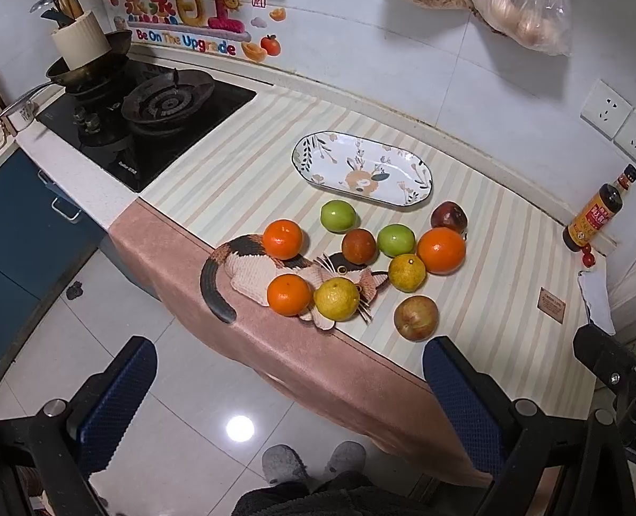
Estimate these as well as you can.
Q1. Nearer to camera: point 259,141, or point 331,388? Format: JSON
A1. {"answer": "point 331,388"}

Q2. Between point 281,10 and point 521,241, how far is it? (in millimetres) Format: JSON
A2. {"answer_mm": 730}

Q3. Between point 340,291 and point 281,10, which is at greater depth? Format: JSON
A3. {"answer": "point 281,10"}

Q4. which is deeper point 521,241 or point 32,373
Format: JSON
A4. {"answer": "point 32,373"}

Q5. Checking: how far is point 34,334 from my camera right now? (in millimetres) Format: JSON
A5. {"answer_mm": 1104}

